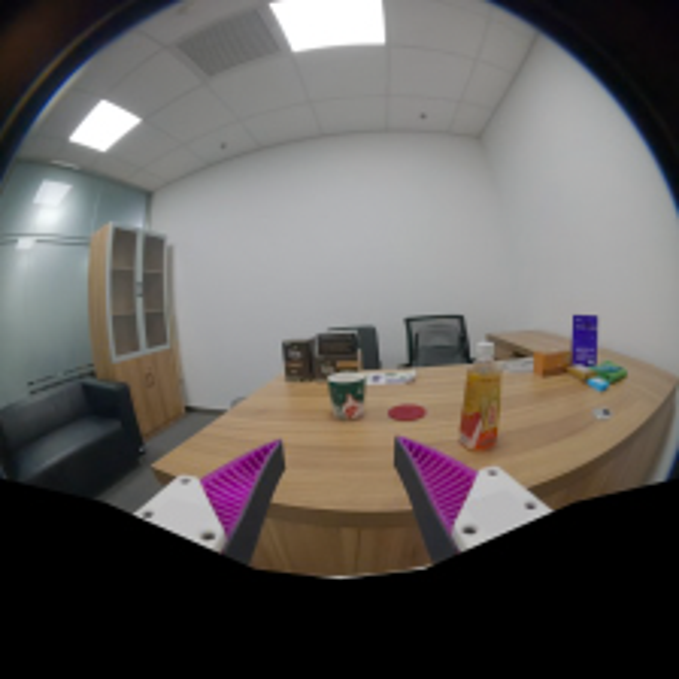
What's the straight distance from pixel (362, 253) over to the wooden cabinet at (137, 328)? Answer in meters.
=> 2.01
I want to know how far the long curved wooden conference table at (365, 456) is from the camera. Answer in meters.
=> 0.43
Which object lies further away from the lens, the orange carton at (550, 362) or the wooden cabinet at (137, 328)?
=> wooden cabinet
Depth estimate for pixel (228, 234), please. Answer in meters.
=> 2.07
